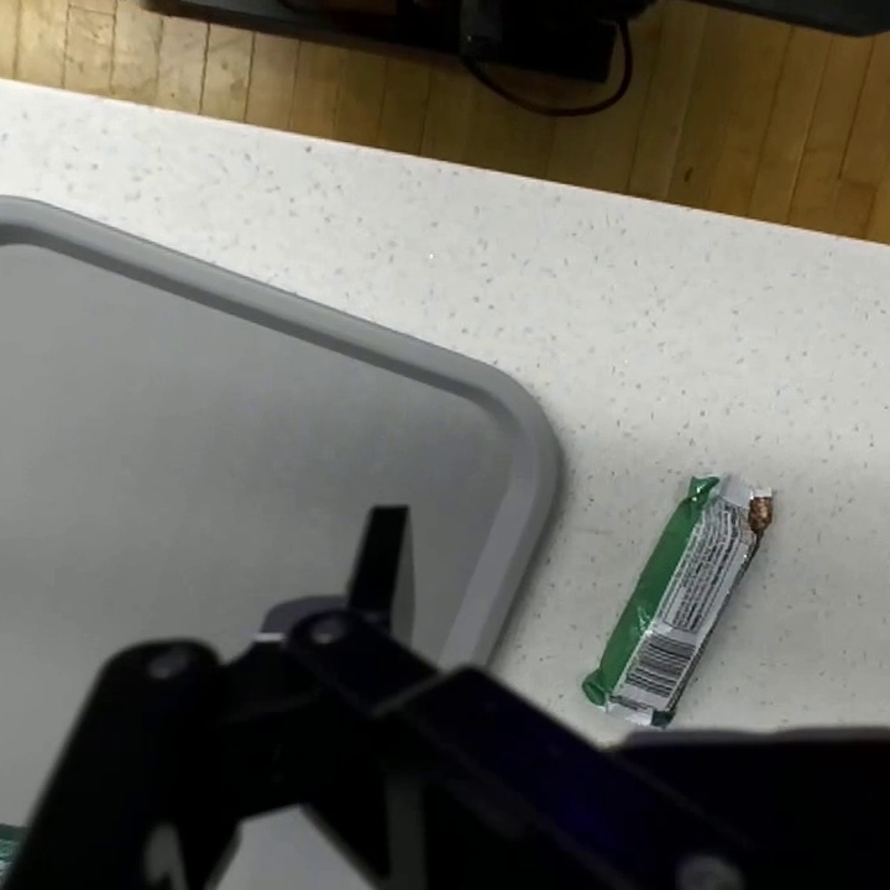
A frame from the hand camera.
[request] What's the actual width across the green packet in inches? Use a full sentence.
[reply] To grasp the green packet, the gripper must open about 1.6 in.
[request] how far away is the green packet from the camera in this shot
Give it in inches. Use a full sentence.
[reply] The photo places the green packet at a depth of 16.9 in.
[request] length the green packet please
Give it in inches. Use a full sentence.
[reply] Along its longest axis, the green packet measures 5.1 in.
